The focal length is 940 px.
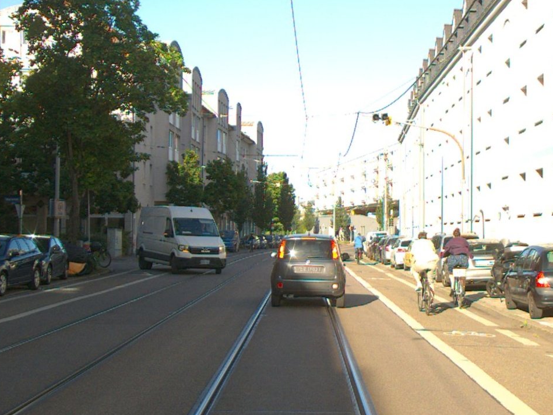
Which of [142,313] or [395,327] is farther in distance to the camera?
[142,313]

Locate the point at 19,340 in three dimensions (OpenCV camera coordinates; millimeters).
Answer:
(-3681, 1817, 13622)

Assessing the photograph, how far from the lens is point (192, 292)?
81.2ft

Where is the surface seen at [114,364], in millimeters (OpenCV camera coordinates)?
(-1892, 1751, 11064)

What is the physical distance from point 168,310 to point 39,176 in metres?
38.3

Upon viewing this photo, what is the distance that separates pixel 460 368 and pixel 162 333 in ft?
17.2

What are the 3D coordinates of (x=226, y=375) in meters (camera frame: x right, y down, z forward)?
(-0.55, 1.77, 10.39)

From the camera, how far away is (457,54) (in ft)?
161

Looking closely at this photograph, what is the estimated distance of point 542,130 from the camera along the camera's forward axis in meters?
32.1

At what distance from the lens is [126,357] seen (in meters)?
11.7

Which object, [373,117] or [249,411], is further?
[373,117]

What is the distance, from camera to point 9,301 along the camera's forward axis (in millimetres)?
22665

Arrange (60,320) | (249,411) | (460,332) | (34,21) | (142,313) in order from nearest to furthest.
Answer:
(249,411) → (460,332) → (60,320) → (142,313) → (34,21)

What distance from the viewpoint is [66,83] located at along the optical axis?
34.6 meters

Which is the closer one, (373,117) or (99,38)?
(99,38)

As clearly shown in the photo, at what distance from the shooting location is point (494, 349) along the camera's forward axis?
13.6 m

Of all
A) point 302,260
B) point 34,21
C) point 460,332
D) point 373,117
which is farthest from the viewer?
point 373,117

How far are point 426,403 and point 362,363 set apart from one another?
99.9 inches

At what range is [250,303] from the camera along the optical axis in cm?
2079

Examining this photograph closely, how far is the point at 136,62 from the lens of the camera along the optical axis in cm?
3459

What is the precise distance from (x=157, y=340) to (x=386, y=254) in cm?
4008

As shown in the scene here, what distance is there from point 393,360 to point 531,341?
165 inches

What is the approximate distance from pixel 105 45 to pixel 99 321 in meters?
19.7
